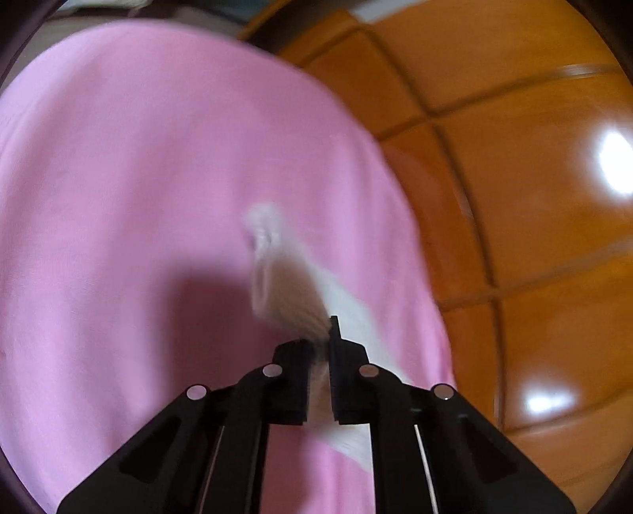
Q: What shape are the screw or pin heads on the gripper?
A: Round
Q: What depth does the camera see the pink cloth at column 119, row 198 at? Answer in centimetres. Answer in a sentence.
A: From where the picture was taken, the pink cloth at column 119, row 198 is about 8.3 centimeters away.
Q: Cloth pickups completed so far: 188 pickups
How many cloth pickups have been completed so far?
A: 188 pickups
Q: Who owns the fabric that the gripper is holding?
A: Can't tell from the photo
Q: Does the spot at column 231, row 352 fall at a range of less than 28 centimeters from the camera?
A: Yes
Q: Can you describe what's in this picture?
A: A black gripper is pinching a piece of white fabric over a pink cloth-covered surface, with shiny orange-brown tiles to the right.
